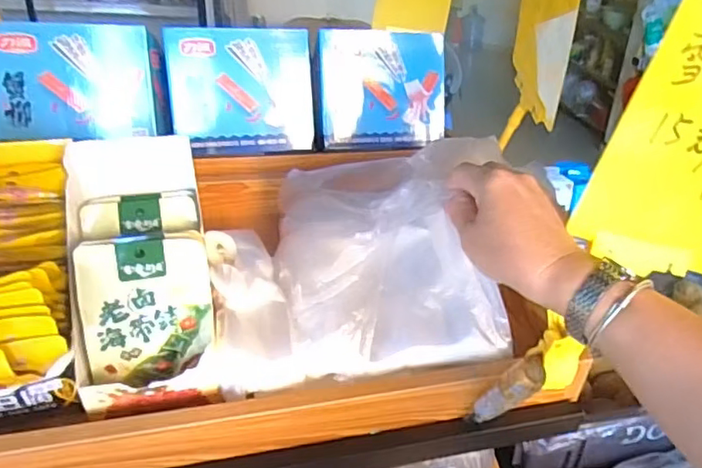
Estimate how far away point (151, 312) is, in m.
0.446
